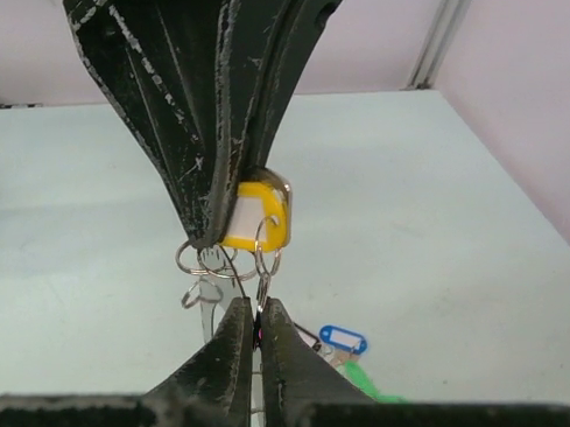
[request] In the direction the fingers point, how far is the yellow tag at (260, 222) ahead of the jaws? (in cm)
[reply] 2.4 cm.
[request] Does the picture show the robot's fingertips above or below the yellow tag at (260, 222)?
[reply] Below.
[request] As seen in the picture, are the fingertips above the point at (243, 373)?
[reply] Yes.
